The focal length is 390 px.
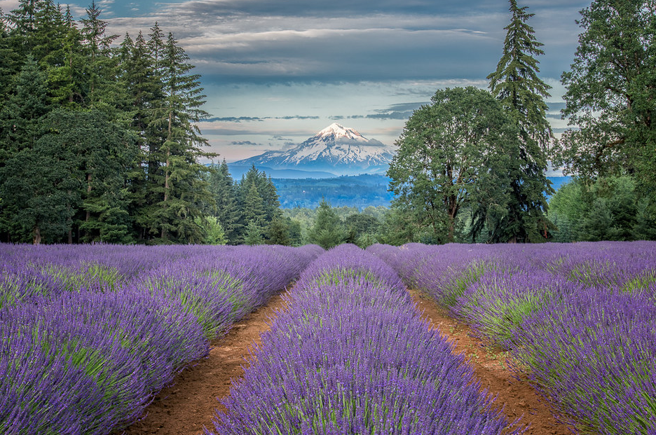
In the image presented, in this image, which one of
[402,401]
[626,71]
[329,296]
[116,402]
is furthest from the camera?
[626,71]

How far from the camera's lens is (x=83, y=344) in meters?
2.30

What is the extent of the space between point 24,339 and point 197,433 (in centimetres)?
113

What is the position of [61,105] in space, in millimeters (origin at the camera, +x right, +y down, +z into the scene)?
(-17246, -7240, 25227)

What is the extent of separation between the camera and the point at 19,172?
833 inches

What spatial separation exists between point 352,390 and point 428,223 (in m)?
20.9

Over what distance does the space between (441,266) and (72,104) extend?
87.7 ft

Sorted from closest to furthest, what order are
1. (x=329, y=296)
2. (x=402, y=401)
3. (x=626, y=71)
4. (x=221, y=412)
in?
(x=402, y=401), (x=221, y=412), (x=329, y=296), (x=626, y=71)

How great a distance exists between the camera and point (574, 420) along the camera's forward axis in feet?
8.06

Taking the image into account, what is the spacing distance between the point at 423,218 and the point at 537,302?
724 inches

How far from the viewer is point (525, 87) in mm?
24396

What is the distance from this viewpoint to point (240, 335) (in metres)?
4.77

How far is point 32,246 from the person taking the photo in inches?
294

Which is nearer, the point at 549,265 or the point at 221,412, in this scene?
the point at 221,412

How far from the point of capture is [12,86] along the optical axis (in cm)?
2427

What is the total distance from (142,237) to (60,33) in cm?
1656

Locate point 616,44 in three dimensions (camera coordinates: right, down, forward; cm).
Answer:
(1285, -771, 1782)

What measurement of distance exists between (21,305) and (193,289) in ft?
6.07

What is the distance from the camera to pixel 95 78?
27049 mm

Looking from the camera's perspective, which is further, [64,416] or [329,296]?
[329,296]

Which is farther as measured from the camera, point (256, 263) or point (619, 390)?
point (256, 263)

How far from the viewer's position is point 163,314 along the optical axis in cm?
339

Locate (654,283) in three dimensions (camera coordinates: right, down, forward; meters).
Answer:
(3.37, 0.68, 4.09)
